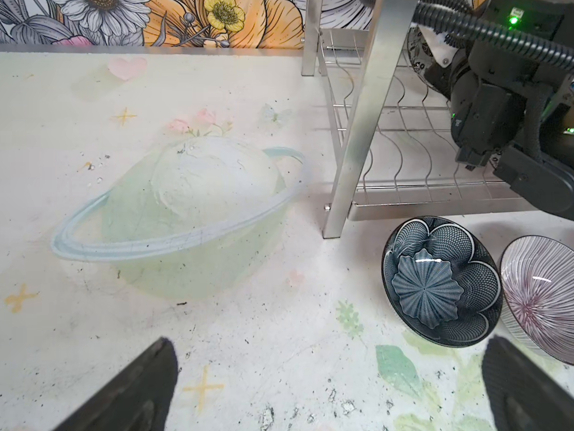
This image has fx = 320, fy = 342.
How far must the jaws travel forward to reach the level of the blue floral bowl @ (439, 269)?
Roughly 20 cm
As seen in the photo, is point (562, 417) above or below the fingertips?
Below
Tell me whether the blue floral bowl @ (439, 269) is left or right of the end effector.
Right
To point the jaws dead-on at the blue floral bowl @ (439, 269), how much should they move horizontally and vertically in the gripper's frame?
12 cm right; 15 cm down
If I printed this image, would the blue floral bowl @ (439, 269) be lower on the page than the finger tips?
No
